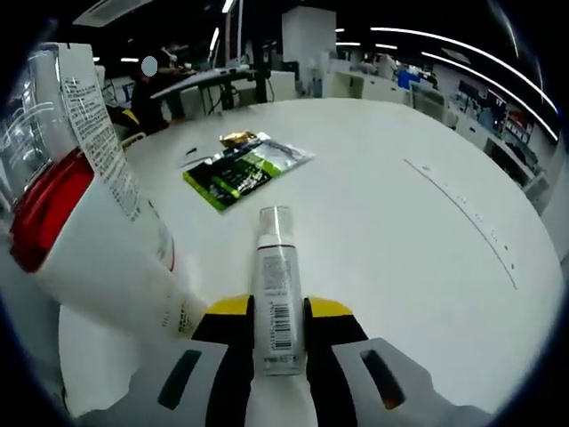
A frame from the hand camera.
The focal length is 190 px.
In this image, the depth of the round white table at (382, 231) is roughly 16.4 centimeters.
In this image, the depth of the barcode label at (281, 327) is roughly 8.8 centimeters.
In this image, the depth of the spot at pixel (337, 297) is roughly 12.5 centimeters.
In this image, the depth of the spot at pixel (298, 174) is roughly 23.2 centimeters.
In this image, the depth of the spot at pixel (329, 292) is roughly 12.8 centimeters.
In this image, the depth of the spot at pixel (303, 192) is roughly 20.7 centimeters.
